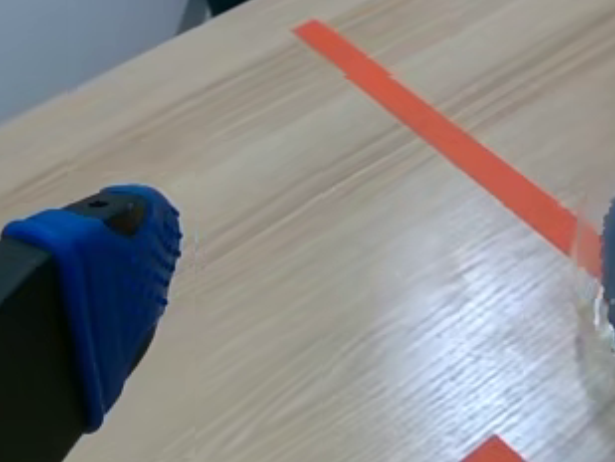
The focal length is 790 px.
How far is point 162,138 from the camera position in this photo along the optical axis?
0.486m

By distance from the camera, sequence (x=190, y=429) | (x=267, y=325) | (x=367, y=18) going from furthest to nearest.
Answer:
1. (x=367, y=18)
2. (x=267, y=325)
3. (x=190, y=429)

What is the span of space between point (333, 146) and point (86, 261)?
0.347m

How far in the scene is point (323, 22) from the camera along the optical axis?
1.738 feet

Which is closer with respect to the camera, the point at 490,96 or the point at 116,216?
the point at 116,216

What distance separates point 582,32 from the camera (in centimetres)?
45.8

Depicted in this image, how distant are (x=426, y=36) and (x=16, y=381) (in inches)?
17.19

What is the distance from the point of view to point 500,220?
380 millimetres

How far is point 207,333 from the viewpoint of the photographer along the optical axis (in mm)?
375

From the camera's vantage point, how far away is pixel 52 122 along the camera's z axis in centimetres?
52.6

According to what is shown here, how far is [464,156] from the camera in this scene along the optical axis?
414mm

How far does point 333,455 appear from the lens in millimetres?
319

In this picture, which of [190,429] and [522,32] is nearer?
[190,429]

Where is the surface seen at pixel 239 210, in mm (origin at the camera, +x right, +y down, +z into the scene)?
(-36, -12, 426)

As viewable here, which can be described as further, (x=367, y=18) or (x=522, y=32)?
(x=367, y=18)

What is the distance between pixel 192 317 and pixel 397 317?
0.100 m

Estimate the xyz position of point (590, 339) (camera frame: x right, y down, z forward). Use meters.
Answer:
(0.118, 0.045, 0.327)

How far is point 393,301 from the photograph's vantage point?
14.25 inches

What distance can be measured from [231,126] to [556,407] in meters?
0.258

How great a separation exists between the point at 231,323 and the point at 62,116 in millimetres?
233

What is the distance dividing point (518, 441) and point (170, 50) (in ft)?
1.211

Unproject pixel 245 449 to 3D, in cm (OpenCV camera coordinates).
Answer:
(-2.5, 9.0, 33.0)

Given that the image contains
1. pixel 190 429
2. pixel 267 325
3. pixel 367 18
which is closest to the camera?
pixel 190 429
